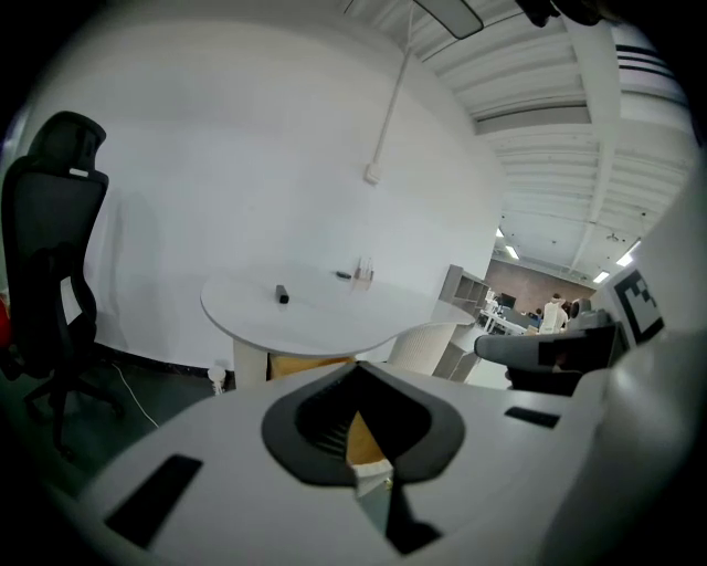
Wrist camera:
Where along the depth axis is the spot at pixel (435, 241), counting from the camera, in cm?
About 116.3cm
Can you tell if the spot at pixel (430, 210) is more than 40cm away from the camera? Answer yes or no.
Yes
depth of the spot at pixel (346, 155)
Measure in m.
About 0.710m
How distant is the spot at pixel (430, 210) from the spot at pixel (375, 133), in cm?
About 61.5cm
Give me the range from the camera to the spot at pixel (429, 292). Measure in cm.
About 129.5cm
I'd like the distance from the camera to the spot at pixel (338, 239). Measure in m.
About 0.834m
